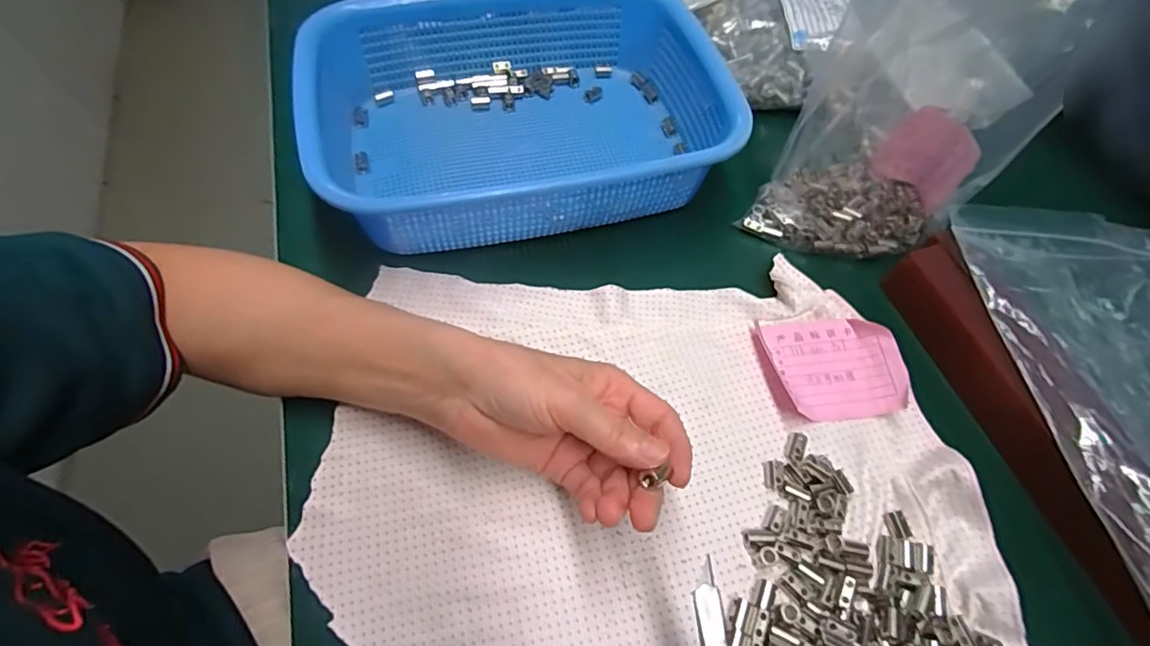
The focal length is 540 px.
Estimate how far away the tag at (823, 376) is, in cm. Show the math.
Edge pixels: (771, 368), (907, 369)
True span: about 8.5 cm
Apparent span = sqrt((907 - 771)^2 + (369 - 368)^2) = 136 px
Distance = focal length * true span / apparent span = 540 * 8.5 / 136 = 33.8 cm
